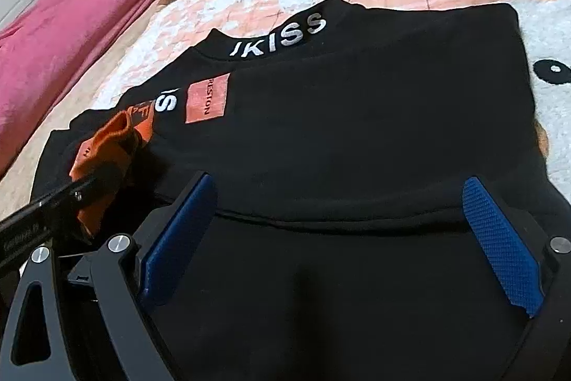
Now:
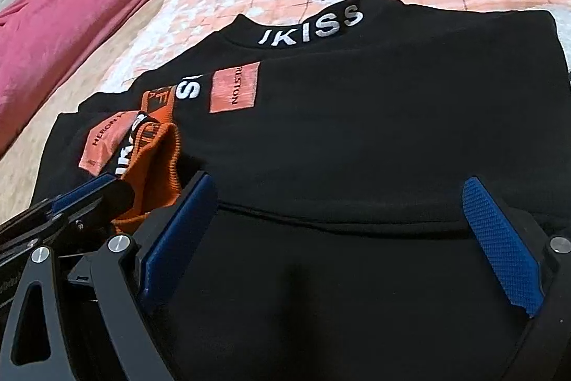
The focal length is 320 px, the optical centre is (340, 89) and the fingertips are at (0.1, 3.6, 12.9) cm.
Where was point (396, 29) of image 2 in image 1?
[358, 34]
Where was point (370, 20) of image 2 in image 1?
[333, 27]
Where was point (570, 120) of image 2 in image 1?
[528, 113]
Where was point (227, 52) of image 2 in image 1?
[204, 65]
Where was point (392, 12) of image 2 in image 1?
[354, 17]
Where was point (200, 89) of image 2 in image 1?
[176, 102]
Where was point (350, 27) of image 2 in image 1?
[313, 35]
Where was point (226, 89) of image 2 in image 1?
[200, 100]
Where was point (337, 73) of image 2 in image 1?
[299, 79]
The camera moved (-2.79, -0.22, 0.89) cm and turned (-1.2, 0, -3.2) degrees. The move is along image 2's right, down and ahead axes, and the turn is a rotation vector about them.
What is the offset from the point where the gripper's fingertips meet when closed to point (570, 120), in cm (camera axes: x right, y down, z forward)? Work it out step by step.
Same point in image 1: (528, 113)
Lens distortion: too large to triangulate
Depth ~ 14.9 cm
Right of the camera ~ 13.2 cm
Down from the camera ~ 1.8 cm
Offset = (right, down, depth) - fingertips = (13.2, 1.8, 14.9) - (0.1, 3.6, 12.9) = (13.1, -1.8, 2.0) cm
Between the fingers? no
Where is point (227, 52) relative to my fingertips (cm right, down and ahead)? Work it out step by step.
Same point in image 1: (204, 65)
Lens distortion: too large to triangulate
Depth ~ 27.5 cm
Right of the camera ~ -10.2 cm
Down from the camera ~ -3.4 cm
Offset = (right, down, depth) - fingertips = (-10.2, -3.4, 27.5) - (0.1, 3.6, 12.9) = (-10.3, -7.0, 14.6) cm
Between the fingers? no
